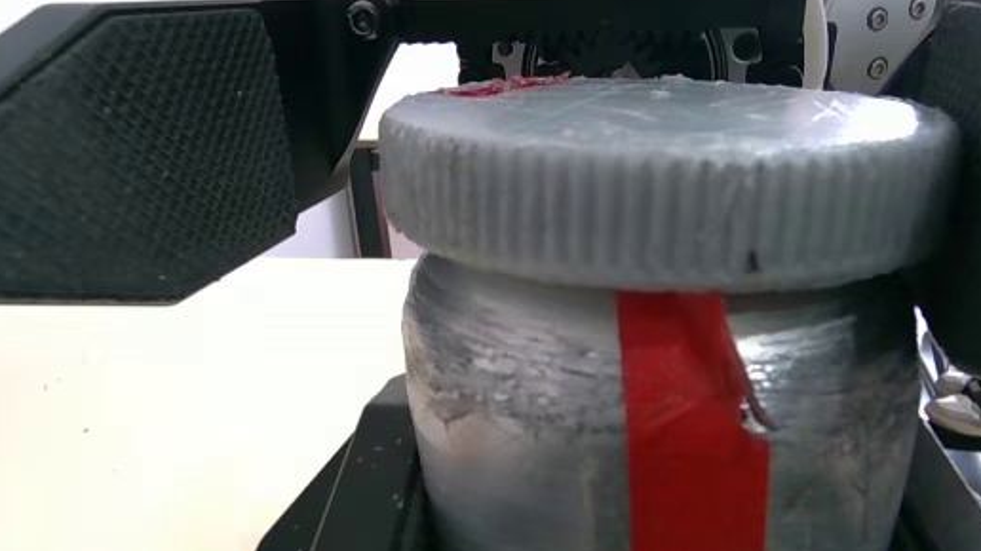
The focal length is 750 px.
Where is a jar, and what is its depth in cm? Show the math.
Location: (654, 546)
Endpoints: (417, 435), (913, 435)
Size in pixels = 913 - 417 = 496 px
Physical size ≈ 4.2 cm
Depth = focal length · physical size / size in pixels = 750 · 4.2 / 496 = 6.4 cm
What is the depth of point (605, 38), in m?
0.111
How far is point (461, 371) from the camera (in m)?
0.060
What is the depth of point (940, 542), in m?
0.062
